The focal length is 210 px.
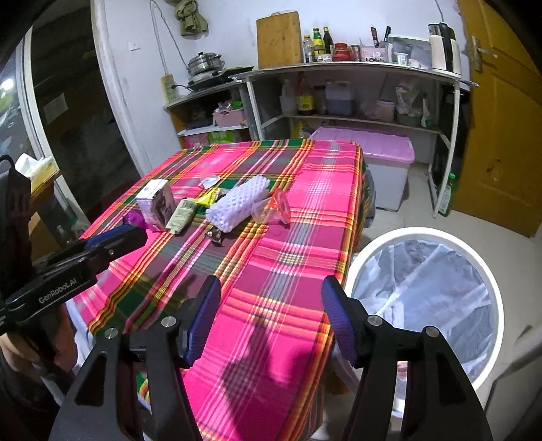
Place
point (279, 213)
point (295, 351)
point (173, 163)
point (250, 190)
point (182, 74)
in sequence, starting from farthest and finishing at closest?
point (182, 74) > point (173, 163) > point (250, 190) > point (279, 213) > point (295, 351)

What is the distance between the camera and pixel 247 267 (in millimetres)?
227

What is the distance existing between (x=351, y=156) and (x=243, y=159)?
24.0 cm

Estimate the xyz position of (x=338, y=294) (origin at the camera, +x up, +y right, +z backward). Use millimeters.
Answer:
(-33, 34, -96)

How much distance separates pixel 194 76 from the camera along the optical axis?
3.891 feet

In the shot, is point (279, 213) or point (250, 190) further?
point (250, 190)

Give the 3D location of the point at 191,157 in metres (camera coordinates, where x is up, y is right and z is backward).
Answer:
(0.211, -0.233, -0.568)

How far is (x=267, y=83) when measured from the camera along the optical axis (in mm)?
1048

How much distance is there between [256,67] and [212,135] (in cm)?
60.6

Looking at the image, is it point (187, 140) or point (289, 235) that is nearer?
point (289, 235)

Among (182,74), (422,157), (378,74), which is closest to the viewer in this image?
(378,74)

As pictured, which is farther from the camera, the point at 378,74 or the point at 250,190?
the point at 378,74

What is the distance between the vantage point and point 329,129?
3.539 ft

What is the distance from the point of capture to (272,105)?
113.4cm

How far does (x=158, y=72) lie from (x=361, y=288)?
168.4 cm

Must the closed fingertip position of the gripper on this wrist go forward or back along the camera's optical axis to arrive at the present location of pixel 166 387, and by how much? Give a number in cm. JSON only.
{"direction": "back", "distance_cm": 8.7}

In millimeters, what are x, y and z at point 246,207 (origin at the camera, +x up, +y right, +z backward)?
(26, -30, -266)

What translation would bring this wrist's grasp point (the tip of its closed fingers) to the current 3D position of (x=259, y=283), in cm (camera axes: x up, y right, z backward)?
(-2.0, -1.2, -8.0)

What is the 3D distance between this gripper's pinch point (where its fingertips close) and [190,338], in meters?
0.069

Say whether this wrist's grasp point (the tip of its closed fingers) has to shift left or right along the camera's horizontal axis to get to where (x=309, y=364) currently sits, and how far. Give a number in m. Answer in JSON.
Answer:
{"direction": "right", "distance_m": 0.030}

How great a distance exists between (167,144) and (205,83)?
566mm

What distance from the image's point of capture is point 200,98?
1221 mm

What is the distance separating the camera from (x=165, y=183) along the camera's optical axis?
29.2 cm

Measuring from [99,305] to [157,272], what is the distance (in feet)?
0.379

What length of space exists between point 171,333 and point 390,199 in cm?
106.0

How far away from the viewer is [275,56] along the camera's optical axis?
1.002 m

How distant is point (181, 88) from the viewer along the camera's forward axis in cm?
122.6
